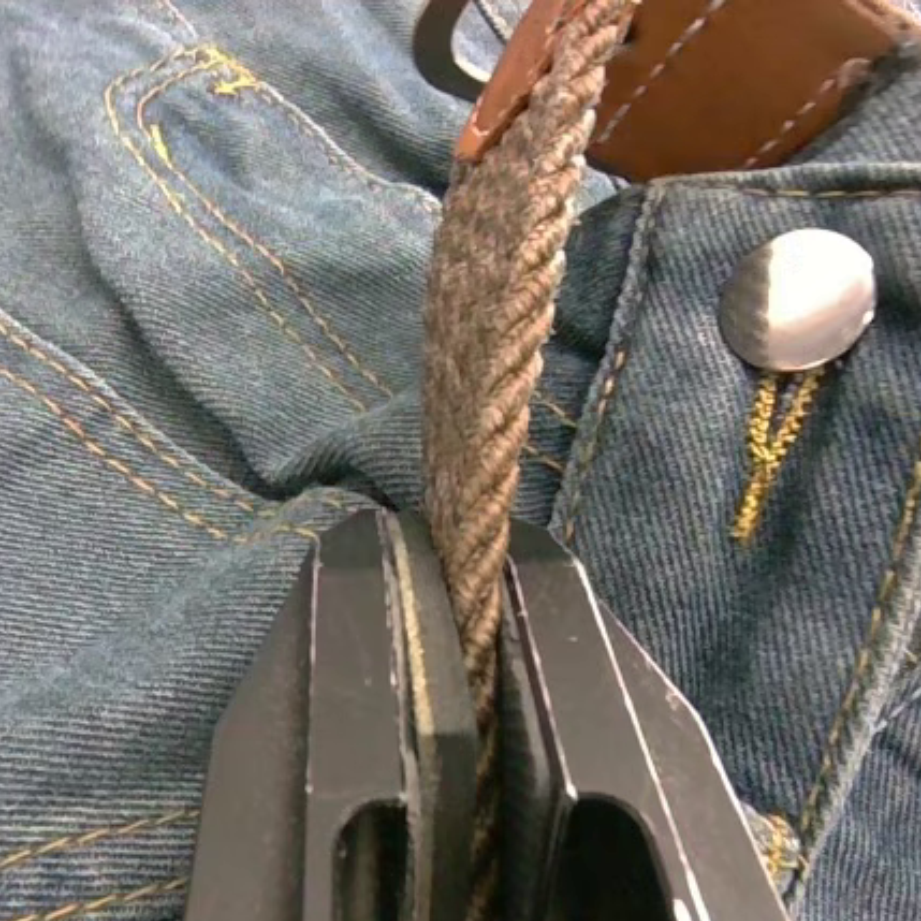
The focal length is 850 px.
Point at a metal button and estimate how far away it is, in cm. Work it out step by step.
Location: (799, 301)
Edge pixels: (797, 230), (797, 370)
Size in pixels = 370 − 230 = 140 px
True size ≈ 1.6 cm
Distance = focal length × true size ÷ size in pixels = 850 × 1.6 ÷ 140 = 9.7 cm
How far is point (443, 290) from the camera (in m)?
0.09
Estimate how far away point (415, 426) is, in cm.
11.4
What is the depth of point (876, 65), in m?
0.10
